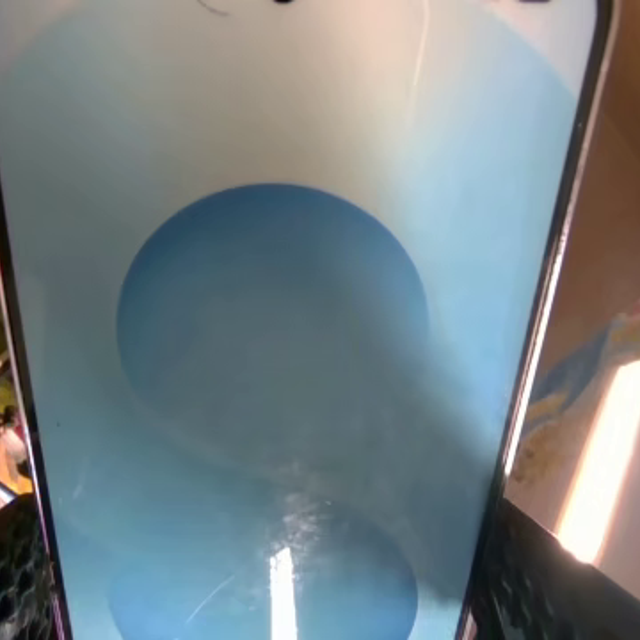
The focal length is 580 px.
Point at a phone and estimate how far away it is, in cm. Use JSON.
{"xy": [281, 168], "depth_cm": 7.0}
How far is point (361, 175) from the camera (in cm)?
7.0
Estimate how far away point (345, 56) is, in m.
0.065
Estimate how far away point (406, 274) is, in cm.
7.4
